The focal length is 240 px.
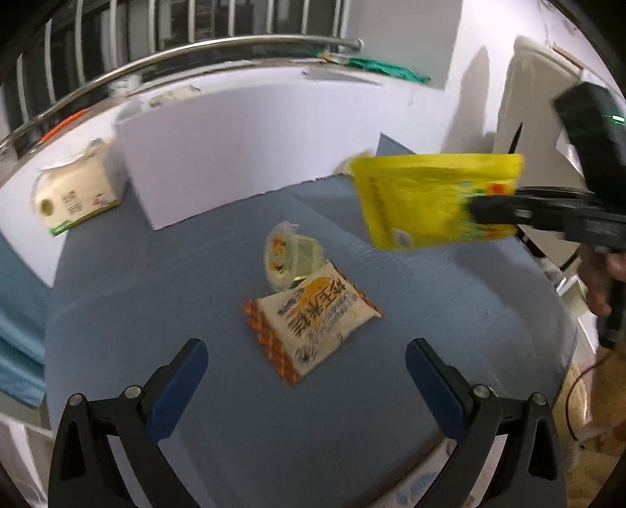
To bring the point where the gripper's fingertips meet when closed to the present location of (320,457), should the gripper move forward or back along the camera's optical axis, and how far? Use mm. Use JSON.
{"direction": "back", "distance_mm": 25}

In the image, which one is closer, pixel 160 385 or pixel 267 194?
pixel 160 385

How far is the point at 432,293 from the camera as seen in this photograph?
18.1 cm

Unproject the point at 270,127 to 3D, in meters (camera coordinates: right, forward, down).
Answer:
(-0.035, 0.187, -0.129)

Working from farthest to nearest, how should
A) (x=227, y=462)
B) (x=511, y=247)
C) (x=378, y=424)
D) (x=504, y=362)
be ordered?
1. (x=511, y=247)
2. (x=504, y=362)
3. (x=378, y=424)
4. (x=227, y=462)

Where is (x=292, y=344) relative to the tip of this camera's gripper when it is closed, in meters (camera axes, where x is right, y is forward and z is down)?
(-0.010, 0.006, 0.009)

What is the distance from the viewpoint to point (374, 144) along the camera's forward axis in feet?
0.874

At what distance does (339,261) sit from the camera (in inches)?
7.67

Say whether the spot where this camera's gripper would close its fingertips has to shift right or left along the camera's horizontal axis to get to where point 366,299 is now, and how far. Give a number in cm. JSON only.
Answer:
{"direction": "right", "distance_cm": 4.0}

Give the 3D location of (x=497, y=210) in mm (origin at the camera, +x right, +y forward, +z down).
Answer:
(117, 112, -37)

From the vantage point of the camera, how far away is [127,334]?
138 millimetres

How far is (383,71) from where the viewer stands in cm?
42.2

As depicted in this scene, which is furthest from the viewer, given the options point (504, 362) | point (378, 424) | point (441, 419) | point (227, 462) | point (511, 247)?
point (511, 247)

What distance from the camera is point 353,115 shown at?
0.217 metres

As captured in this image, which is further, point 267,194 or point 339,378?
point 267,194

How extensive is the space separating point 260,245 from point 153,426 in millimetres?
164

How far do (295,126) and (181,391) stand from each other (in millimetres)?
224

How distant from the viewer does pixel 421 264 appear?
20.0cm

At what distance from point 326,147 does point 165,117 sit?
6.58 inches

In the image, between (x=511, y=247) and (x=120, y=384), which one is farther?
(x=511, y=247)

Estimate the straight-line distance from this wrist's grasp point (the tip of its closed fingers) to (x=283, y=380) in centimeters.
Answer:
3.5

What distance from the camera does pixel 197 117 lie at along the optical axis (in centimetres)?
14.5

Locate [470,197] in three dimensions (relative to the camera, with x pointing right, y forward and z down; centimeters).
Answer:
(10.4, 12.5, -4.7)

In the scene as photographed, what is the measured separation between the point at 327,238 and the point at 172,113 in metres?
0.169

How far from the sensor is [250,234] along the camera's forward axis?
0.207m

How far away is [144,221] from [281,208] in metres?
0.150
